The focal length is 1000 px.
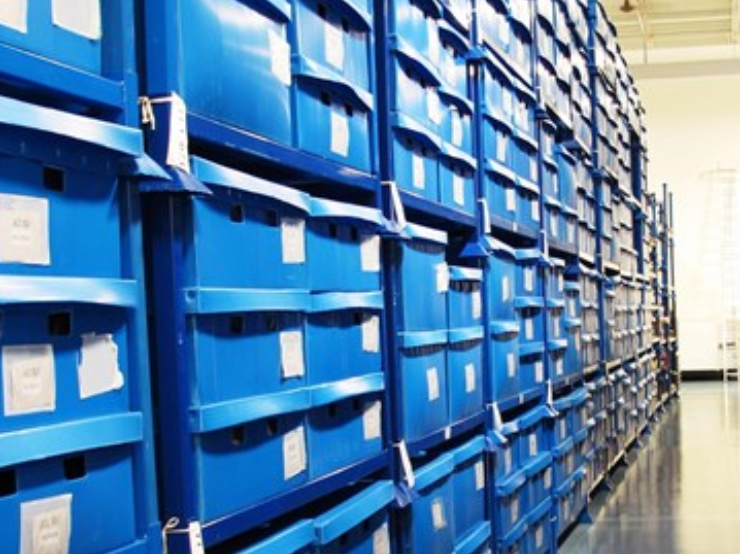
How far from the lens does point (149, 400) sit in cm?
184

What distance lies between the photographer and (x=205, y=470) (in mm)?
1990

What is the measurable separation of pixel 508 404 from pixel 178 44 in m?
3.05

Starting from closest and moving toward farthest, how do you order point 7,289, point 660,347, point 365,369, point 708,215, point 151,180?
point 7,289 → point 151,180 → point 365,369 → point 660,347 → point 708,215

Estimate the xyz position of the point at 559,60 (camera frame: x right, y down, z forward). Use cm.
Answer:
(122, -139, 634)

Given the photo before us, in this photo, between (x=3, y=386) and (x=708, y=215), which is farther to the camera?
(x=708, y=215)

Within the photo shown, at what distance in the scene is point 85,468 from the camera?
1677 millimetres

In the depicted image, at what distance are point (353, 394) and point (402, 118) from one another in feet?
3.17

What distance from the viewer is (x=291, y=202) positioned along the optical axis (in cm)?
234

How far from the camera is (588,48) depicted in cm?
758

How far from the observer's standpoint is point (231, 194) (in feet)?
6.98

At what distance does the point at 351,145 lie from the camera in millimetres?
2853

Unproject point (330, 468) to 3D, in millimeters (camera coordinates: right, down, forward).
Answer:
(-99, 496, 2618)

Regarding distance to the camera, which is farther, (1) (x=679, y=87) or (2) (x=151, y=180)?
(1) (x=679, y=87)

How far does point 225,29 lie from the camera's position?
211cm

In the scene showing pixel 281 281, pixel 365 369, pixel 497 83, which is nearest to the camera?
pixel 281 281

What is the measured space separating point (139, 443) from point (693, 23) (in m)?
15.3

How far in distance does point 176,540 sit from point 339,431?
0.83 m

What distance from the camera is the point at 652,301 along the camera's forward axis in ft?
39.9

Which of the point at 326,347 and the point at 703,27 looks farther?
the point at 703,27

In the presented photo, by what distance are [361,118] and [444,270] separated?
2.91ft

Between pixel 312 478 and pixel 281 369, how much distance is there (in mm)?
346

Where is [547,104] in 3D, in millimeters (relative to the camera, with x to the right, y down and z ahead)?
(1043, -1019, 5823)
